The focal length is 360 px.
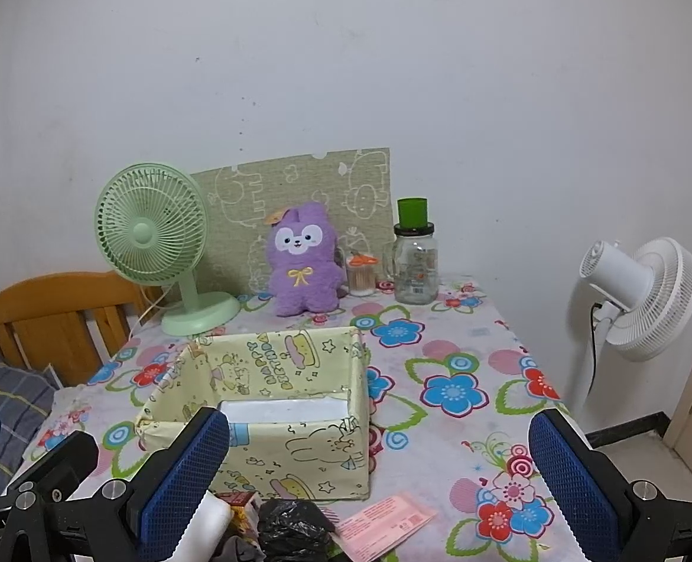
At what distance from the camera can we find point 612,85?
60.1 cm

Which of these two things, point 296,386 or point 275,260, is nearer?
point 296,386

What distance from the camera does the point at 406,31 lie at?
1.997ft

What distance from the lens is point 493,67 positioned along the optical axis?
623 mm

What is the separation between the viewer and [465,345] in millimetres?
499

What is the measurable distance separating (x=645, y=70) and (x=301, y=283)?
3.266 feet

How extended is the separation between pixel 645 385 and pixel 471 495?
111.3 centimetres

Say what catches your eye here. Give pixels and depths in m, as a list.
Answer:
- purple plush toy (301, 265): 0.652 m
- white folded cloth (200, 539): 0.180 m
- pale yellow cartoon-print box (296, 452): 0.252 m
- pink slip (384, 525): 0.225 m
- white floor fan (640, 299): 0.565 m
- green desk fan (156, 246): 0.539 m

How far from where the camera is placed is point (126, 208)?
515 mm

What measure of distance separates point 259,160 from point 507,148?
518mm

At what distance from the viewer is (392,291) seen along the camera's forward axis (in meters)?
0.716

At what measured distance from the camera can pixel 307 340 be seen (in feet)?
1.263

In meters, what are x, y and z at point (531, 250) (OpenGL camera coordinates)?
(0.420, 0.075, -0.752)

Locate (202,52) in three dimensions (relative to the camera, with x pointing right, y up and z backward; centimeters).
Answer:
(-31.5, 49.3, -62.7)

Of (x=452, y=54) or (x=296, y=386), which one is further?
(x=452, y=54)

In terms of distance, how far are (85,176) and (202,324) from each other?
1.703 ft

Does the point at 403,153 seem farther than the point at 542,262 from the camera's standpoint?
No

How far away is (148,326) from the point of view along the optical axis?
0.697m
